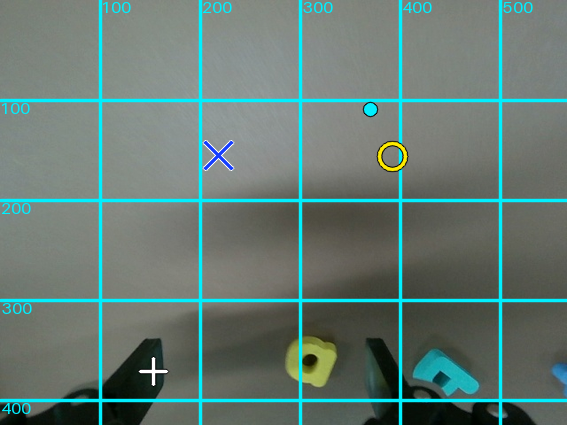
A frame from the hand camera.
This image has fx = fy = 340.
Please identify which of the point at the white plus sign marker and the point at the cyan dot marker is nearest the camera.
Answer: the point at the white plus sign marker
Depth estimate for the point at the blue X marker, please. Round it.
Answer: 18 cm
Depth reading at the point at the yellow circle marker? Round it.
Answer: 18 cm
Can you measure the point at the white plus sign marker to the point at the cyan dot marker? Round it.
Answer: 16 cm
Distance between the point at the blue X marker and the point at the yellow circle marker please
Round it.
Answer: 9 cm
